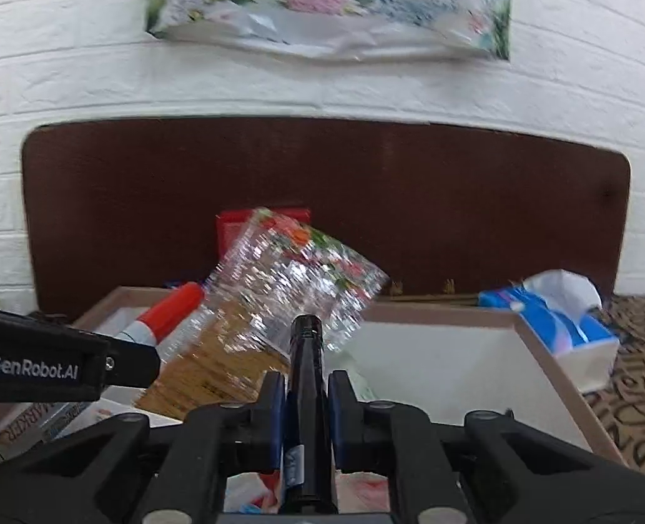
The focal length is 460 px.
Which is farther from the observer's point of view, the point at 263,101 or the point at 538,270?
the point at 538,270

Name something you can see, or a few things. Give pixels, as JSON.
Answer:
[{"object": "black pen", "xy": [307, 412]}]

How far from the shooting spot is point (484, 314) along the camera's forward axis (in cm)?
31.2

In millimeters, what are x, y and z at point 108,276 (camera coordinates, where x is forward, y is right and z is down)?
(521, -256, 16)

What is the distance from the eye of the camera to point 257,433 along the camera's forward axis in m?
0.10

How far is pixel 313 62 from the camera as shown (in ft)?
1.69

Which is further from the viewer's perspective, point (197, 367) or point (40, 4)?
point (40, 4)

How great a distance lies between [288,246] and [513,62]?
0.46m

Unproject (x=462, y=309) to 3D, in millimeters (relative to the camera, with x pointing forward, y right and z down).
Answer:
(314, 98, 32)

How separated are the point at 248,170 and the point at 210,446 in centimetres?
46.2

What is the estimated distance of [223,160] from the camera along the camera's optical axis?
1.665 feet

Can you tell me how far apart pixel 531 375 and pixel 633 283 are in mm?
595

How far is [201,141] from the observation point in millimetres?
498

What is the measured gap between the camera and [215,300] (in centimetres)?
29.4

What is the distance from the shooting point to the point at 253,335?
0.951 feet

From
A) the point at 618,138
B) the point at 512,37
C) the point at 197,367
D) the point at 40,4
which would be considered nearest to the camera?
the point at 197,367

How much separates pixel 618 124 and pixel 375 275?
0.57 meters

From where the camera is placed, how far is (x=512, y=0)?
1.747 ft
